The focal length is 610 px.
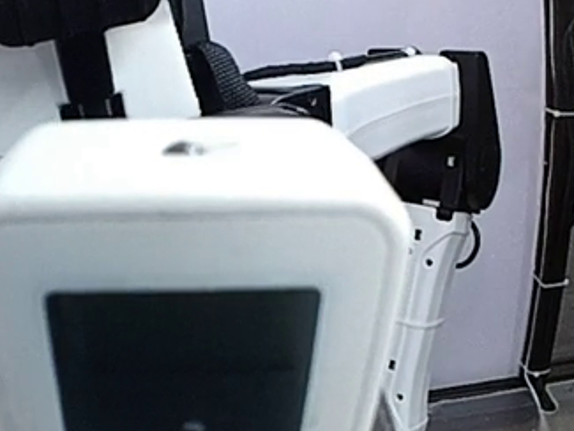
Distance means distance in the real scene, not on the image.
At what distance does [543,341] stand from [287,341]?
29.72 inches

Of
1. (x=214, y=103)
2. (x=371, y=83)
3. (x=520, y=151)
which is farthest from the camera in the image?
(x=520, y=151)

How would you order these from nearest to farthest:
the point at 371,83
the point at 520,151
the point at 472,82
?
the point at 371,83
the point at 472,82
the point at 520,151

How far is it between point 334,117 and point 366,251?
242mm

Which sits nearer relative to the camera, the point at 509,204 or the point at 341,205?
the point at 341,205

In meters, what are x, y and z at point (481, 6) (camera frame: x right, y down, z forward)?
(0.209, -0.216, 0.592)

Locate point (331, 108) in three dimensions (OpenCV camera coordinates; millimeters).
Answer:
(22, -51, 287)

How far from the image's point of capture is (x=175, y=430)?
0.205 feet

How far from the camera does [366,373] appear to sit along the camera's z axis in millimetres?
65

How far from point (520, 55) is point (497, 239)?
0.210 meters

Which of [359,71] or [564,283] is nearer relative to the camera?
[359,71]

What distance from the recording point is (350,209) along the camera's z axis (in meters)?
0.058

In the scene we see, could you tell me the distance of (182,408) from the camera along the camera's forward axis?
0.062 m

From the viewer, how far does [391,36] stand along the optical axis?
0.598 metres

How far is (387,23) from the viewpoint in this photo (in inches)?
23.34

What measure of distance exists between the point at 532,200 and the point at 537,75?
5.64 inches

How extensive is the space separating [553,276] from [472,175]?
0.326 meters

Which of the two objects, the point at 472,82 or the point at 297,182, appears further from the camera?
the point at 472,82

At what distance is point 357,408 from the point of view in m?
0.067

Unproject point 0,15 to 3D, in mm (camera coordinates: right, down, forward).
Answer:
(-54, -40, 104)

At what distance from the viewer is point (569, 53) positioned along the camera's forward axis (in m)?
0.596

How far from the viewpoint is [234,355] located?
61mm

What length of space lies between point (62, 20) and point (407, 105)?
28.8cm
